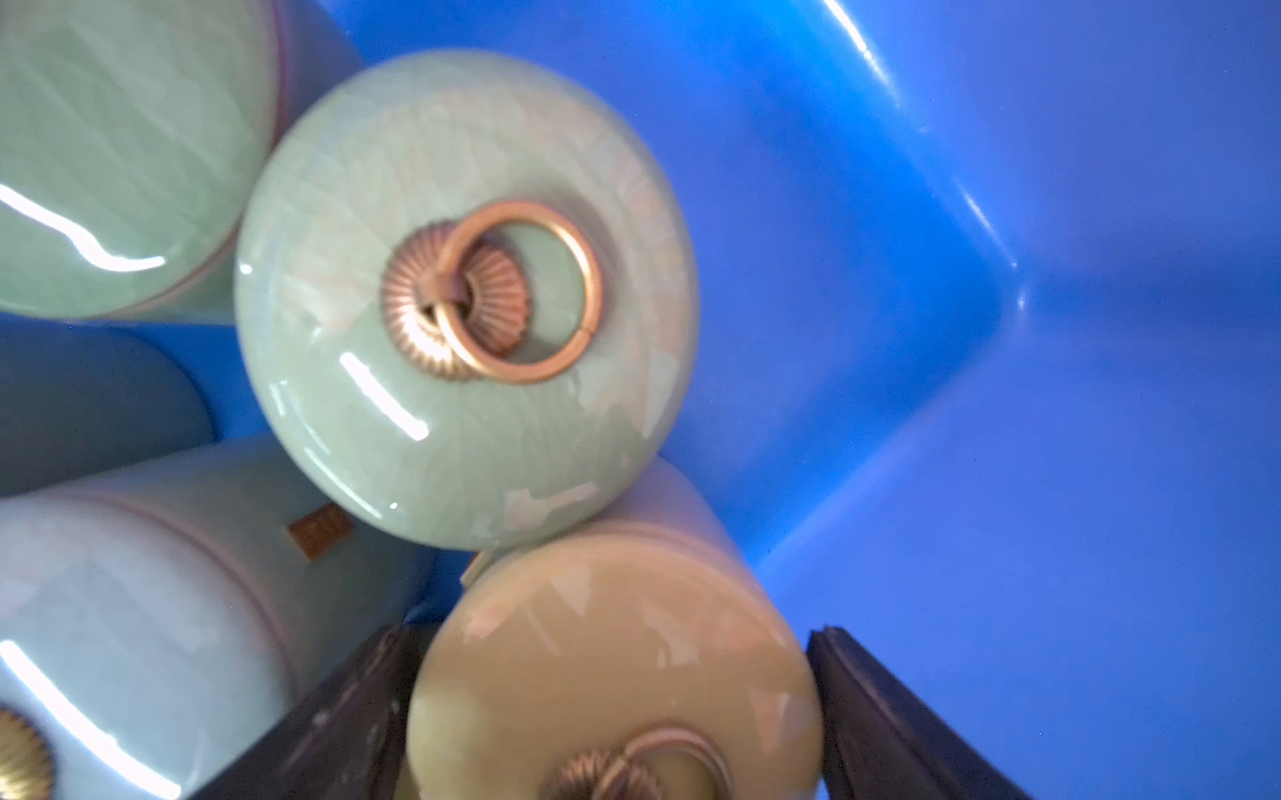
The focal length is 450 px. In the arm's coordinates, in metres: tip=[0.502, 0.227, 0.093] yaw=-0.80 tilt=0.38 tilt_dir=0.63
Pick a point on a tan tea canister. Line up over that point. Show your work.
Tan tea canister: at (608, 691)
Where the gripper would land: (622, 654)
Gap right in the picture ≈ -0.004 m
Gap up in the picture ≈ 0.012 m (measured parallel to the ground, though from here the point appears below the landing spot)
Picture right, in the arm's axes = (cos(yaw), sin(yaw)) = (cos(-0.80), sin(-0.80)) = (0.697, -0.717)
Picture up, in the arm's axes = (-sin(yaw), cos(yaw)) = (0.717, 0.697)
Move = gap right × picture right + gap up × picture up = -0.004 × (0.697, -0.717) + 0.012 × (0.717, 0.697) = (0.006, 0.011) m
Goal = tip + move = (0.502, 0.227) + (0.006, 0.011) = (0.508, 0.238) m
Length of the move = √(0.006² + 0.011²) = 0.013 m
Lined up before moving (within 0.02 m)? 0.013 < 0.02, so yes
